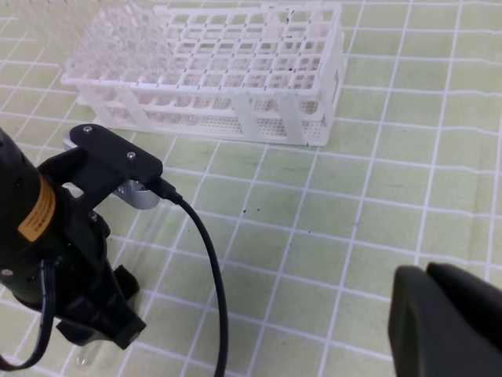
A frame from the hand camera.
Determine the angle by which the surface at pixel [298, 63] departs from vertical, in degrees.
about 88 deg
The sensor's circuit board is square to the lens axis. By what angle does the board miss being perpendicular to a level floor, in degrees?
about 54 deg
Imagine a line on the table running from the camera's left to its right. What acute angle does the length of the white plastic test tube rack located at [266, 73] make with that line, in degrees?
about 17 deg
